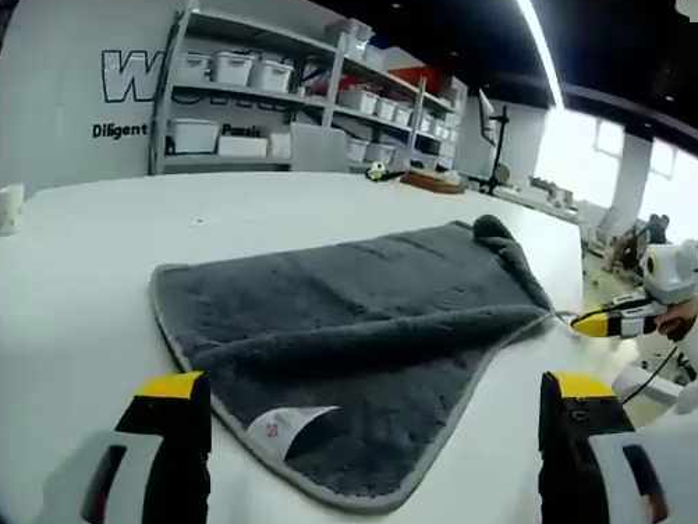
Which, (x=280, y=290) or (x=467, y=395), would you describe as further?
(x=280, y=290)

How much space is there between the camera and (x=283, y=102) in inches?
105.97

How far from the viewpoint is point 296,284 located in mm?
332

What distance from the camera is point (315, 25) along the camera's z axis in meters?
2.572

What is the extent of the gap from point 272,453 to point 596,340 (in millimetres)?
404

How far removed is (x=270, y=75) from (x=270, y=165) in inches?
46.05

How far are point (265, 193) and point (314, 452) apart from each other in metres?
0.736

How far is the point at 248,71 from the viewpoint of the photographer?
1789 millimetres

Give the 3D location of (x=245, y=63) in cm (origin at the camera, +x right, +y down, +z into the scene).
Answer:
(-80.2, -145.0, 173.1)

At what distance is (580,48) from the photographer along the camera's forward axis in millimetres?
2203

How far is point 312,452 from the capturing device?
0.146 meters

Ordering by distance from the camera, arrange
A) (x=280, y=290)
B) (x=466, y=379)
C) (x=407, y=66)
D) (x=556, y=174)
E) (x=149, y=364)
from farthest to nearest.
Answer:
(x=556, y=174) → (x=407, y=66) → (x=280, y=290) → (x=466, y=379) → (x=149, y=364)

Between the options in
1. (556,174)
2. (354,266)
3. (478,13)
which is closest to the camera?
(354,266)

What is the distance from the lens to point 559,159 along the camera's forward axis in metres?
4.524

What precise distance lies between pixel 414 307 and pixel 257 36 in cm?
272.8

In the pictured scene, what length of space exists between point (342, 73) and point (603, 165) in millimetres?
5195

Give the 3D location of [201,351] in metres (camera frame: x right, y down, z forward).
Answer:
(-0.110, 0.067, 0.192)

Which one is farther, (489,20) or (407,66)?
(407,66)

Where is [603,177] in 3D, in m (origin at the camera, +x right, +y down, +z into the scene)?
(4.971, -1.604, 3.984)

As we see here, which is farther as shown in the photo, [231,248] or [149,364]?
[231,248]

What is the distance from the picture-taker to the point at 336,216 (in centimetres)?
65.3

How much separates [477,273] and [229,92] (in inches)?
103.49

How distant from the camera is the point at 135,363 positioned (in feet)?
0.586
